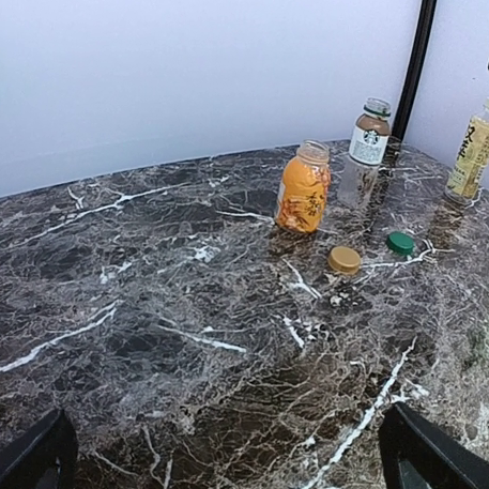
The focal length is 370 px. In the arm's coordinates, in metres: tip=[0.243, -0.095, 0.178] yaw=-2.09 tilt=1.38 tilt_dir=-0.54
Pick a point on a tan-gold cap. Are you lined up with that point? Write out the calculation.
Tan-gold cap: at (345, 259)
Where the gripper would land if it went straight down: below the image
Offset right in the image ≈ 0.161 m
Offset up in the image ≈ 0.287 m
Image right, in the arm's axes = (cos(yaw), sin(yaw)) = (cos(-2.09), sin(-2.09)) = (-0.496, -0.868)
Image up, in the arm's axes = (-sin(yaw), cos(yaw)) = (0.868, -0.496)
Move = offset right × image right + offset up × image up = 0.161 × (-0.496, -0.868) + 0.287 × (0.868, -0.496) = (0.169, -0.282) m
Target = tip + move = (0.243, -0.095) + (0.169, -0.282) = (0.412, -0.377) m
Length of the move = √(0.169² + (-0.282)²) = 0.329 m
Lined up (within 0.02 m)? 0.329 ≥ 0.02, so no
